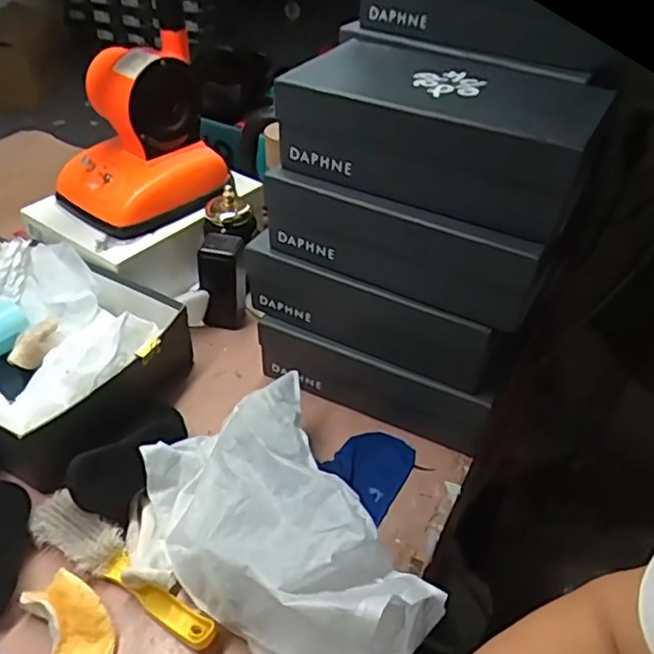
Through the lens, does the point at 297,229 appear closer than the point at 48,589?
No

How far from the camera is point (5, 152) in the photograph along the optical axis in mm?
1197

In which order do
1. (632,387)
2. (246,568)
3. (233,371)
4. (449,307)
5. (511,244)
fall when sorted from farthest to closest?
1. (632,387)
2. (233,371)
3. (449,307)
4. (511,244)
5. (246,568)

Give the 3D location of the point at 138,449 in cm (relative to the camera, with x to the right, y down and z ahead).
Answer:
(-19.7, 12.8, 64.0)

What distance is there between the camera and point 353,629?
47.0cm

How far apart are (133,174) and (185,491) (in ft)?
1.49

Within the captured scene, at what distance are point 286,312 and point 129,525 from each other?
0.959 ft

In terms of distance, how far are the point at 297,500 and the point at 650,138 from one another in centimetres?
65.2

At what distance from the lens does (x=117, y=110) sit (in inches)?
32.49

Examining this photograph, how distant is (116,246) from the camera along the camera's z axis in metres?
0.83

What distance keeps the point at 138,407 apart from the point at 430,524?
0.35 m

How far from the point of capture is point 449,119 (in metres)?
0.55

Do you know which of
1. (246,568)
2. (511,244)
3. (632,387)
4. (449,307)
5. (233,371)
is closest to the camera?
(246,568)

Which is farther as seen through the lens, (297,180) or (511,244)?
(297,180)

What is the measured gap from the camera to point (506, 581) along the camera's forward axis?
938mm

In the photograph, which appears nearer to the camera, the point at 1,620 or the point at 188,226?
the point at 1,620

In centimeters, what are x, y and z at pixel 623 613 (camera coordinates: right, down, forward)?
(18.1, 17.4, 37.4)

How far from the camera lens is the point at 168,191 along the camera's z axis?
0.87 m

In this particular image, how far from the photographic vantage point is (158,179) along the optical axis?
2.801ft

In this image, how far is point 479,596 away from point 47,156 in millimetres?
1137

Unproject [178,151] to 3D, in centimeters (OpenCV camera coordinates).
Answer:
(-21.3, -25.3, 88.2)

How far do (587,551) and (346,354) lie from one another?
0.60 metres

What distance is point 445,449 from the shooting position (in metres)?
0.73
